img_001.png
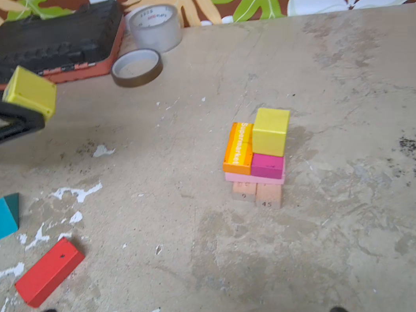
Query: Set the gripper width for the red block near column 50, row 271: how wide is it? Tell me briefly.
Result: I'd put it at 32 millimeters.
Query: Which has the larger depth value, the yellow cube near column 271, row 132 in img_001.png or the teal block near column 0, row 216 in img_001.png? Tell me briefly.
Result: The more distant is the teal block.
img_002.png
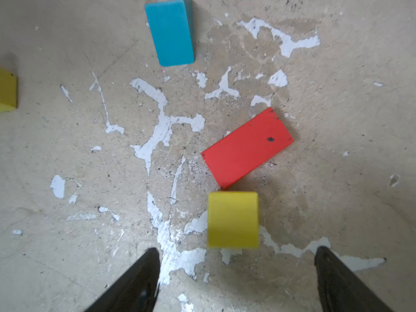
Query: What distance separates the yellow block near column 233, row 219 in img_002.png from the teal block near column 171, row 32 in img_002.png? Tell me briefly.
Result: Just about 136 millimeters.
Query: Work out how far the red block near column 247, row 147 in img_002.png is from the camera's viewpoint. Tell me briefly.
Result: 133 millimeters.
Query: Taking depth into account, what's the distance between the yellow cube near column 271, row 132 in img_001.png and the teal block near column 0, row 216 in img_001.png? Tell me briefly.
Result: approx 312 millimeters
